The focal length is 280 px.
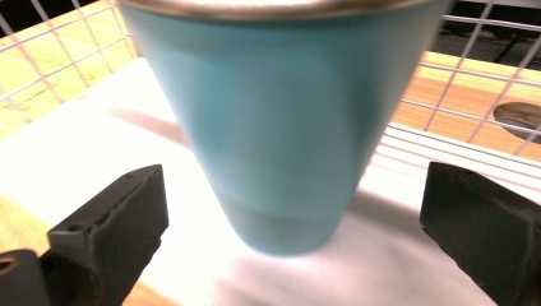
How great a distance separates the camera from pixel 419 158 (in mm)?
179

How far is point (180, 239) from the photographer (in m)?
0.145

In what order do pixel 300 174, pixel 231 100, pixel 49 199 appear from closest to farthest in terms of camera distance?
pixel 231 100, pixel 300 174, pixel 49 199

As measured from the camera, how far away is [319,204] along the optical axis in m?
0.097

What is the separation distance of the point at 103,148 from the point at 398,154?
20.1 centimetres

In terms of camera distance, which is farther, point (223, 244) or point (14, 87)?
point (14, 87)

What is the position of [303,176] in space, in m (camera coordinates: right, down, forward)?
(0.009, 0.007, 0.080)

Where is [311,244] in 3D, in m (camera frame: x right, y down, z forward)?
(0.019, 0.042, 0.128)

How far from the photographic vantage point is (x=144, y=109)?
0.728 feet

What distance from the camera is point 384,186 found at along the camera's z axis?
16.4 centimetres

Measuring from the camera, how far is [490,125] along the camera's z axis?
211mm

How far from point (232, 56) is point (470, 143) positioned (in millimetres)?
213

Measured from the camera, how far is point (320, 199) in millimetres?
94

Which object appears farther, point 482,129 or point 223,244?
point 482,129

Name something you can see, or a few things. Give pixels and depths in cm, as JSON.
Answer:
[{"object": "teal tumbler", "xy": [281, 120], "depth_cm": 6.0}]

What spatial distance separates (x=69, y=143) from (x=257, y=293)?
0.564 ft

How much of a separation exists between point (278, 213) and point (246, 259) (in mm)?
51

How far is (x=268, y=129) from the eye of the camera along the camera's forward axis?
0.208 feet
